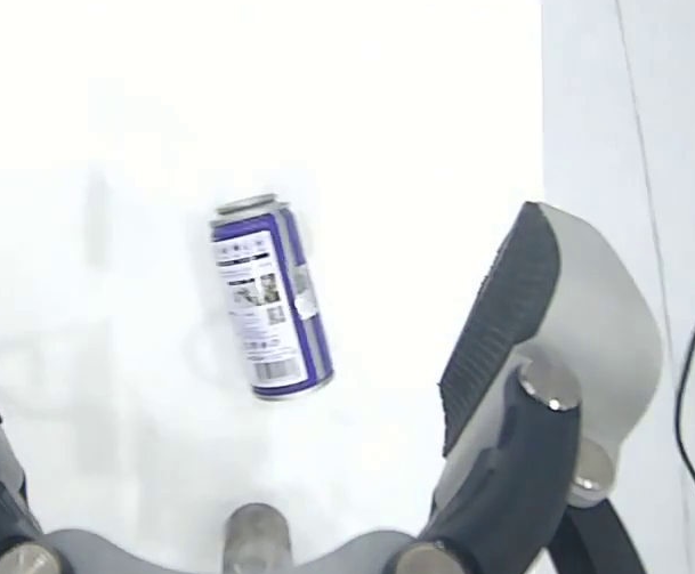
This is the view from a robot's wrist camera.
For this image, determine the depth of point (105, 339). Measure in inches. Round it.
12

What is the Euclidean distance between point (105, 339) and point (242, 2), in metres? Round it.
0.20

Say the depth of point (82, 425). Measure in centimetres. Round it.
30

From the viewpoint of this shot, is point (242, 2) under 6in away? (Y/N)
N

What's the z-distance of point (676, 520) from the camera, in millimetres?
1025

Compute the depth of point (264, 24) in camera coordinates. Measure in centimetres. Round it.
27

